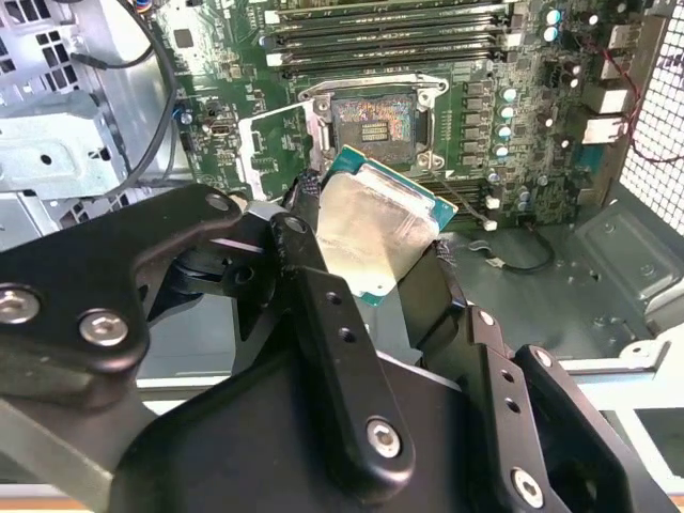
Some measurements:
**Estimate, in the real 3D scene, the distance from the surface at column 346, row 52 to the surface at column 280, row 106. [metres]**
roughly 0.058 metres

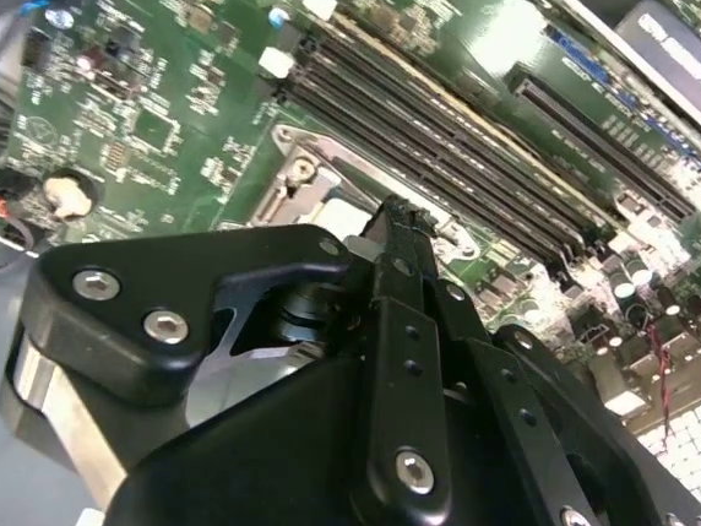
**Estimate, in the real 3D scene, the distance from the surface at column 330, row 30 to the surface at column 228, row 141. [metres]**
roughly 0.062 metres

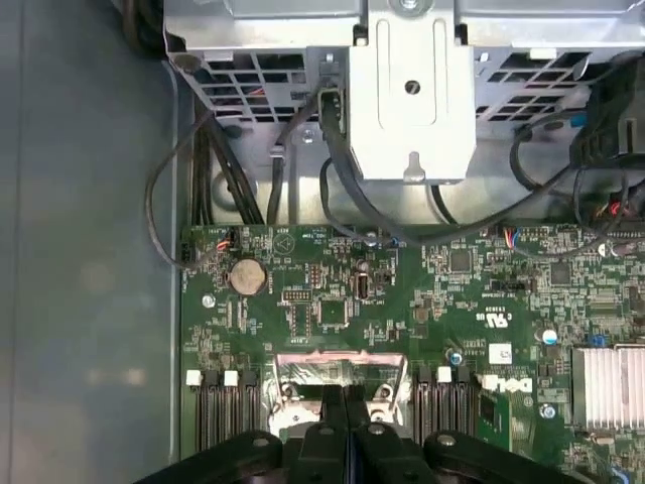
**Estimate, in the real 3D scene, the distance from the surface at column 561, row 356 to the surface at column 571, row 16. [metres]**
roughly 0.174 metres

